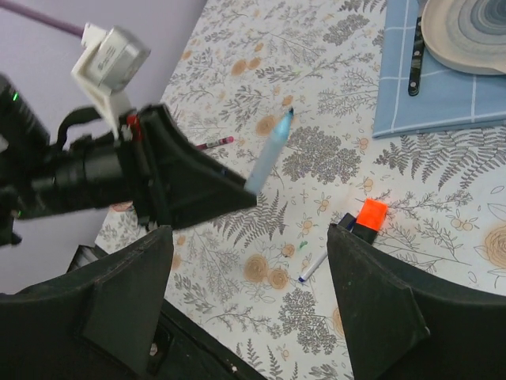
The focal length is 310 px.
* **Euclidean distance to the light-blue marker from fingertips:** 144 millimetres
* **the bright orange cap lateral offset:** Right by 139 millimetres
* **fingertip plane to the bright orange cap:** 131 millimetres
